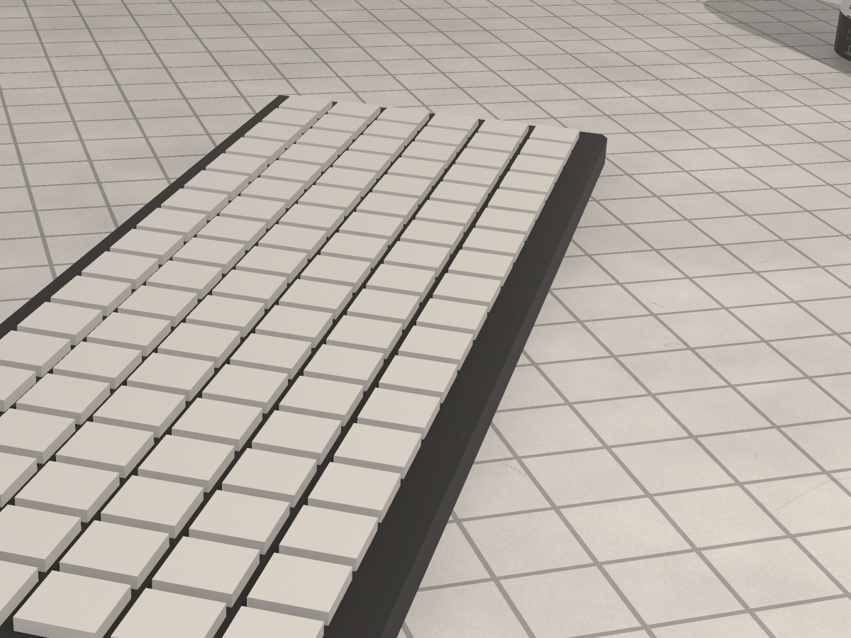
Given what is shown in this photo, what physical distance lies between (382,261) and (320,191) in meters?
0.05

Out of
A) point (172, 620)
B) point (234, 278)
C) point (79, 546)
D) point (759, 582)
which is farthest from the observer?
point (234, 278)

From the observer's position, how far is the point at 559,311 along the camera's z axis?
46.5 centimetres

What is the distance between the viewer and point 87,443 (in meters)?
0.34

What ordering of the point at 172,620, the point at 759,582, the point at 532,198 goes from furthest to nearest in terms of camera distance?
the point at 532,198 → the point at 759,582 → the point at 172,620

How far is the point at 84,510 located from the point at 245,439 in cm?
4.6

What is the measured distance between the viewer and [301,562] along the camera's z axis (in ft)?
1.00

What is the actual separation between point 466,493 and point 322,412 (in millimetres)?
39

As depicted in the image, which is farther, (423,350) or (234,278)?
(234,278)

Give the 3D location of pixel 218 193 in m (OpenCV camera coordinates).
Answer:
(-0.065, -0.039, 0.492)

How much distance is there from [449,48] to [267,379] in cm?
39.5

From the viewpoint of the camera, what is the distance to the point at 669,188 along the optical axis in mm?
572

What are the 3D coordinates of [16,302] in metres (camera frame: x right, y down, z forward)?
(-0.118, -0.005, 0.450)

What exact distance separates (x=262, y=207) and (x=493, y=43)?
0.30 meters

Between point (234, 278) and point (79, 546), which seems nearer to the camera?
point (79, 546)

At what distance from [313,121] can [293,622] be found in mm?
315

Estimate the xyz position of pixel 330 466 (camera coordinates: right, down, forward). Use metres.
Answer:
(-0.021, 0.032, 0.339)

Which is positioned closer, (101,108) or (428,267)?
(428,267)

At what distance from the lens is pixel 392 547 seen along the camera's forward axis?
0.32 metres

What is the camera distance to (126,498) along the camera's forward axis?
32.3 centimetres

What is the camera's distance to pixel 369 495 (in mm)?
329

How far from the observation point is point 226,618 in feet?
0.96

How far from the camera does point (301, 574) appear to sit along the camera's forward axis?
0.30 meters
